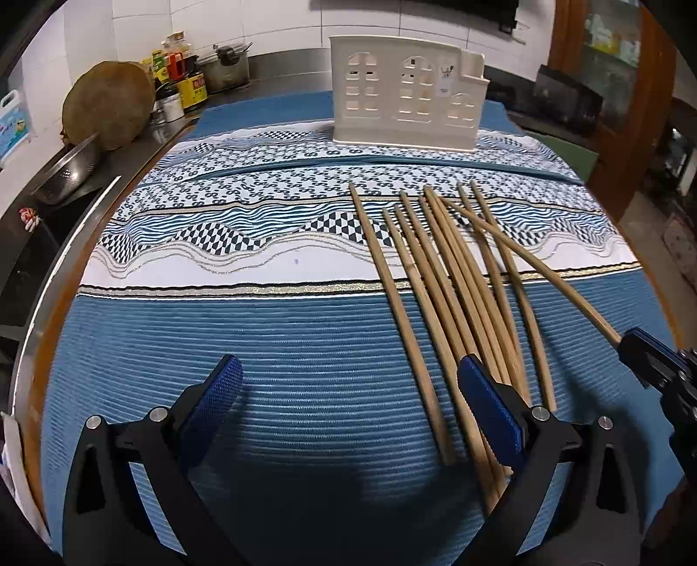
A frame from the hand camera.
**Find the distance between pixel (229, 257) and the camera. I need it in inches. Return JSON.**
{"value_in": 7.6}

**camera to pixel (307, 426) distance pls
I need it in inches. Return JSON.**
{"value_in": 4.9}

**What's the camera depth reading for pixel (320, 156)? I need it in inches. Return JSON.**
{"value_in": 10.8}

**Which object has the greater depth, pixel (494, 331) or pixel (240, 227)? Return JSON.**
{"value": "pixel (240, 227)"}

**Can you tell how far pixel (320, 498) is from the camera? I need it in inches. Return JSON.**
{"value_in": 4.0}

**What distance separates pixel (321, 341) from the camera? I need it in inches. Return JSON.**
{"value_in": 6.1}

